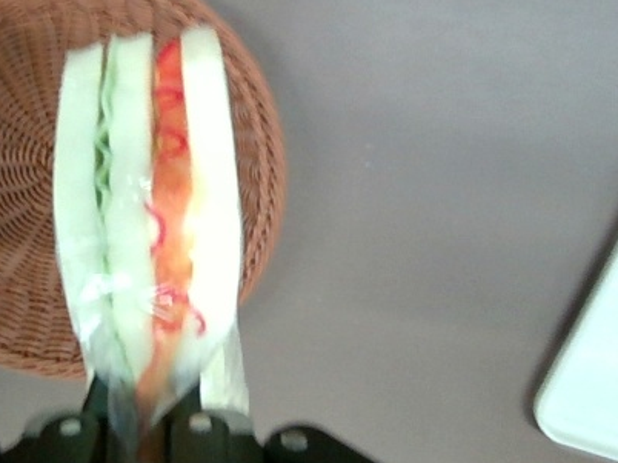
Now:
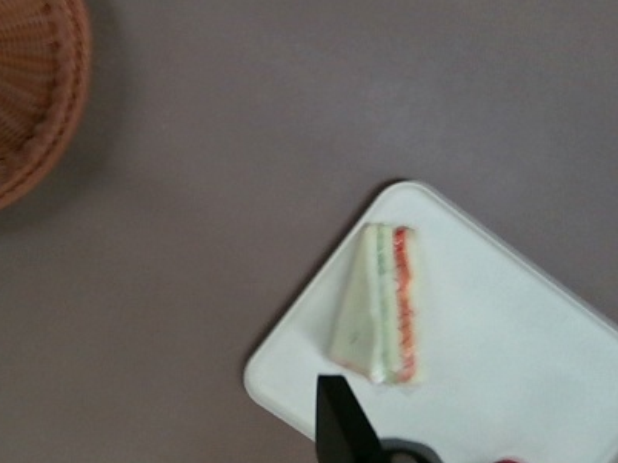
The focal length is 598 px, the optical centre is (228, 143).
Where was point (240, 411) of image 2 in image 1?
[536, 454]
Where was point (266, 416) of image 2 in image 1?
[568, 452]
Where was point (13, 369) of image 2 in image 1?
out of view
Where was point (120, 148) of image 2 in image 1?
[322, 206]
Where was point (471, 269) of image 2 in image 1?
out of view
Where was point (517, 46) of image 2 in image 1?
out of view
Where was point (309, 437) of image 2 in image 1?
out of view
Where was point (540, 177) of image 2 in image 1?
out of view
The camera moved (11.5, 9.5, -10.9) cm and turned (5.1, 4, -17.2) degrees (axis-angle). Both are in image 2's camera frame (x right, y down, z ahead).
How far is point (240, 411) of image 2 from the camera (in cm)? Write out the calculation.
Match in image 1: (536, 454)
Lens distortion: small
Corrected for the turn = (536, 454) rotated by (-5.1, -4, 17.2) degrees = (386, 590)
Shift in y = 590 − 411 = 179 px
Pixels from centre = 590 − 143 = 447 px
Depth = (focal length × move down − pixels from centre × move ahead) ÷ shift = (598 × 9.5 − 447 × (-10.9)) ÷ 179 = (5681 − (-4872.3)) ÷ 179 = 10553.3 ÷ 179 = 59.0 cm
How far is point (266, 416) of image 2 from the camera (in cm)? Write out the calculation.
Match in image 1: (568, 452)
Lens distortion: small
Corrected for the turn = (568, 452) rotated by (-5.1, -4, 17.2) degrees = (418, 596)
Shift in y = 596 − 416 = 180 px
Pixels from centre = 596 − 143 = 453 px
Depth = (focal length × move down − pixels from centre × move ahead) ÷ shift = (598 × 9.5 − 453 × (-10.9)) ÷ 180 = (5681 − (-4937.7)) ÷ 180 = 10618.7 ÷ 180 = 59.0 cm
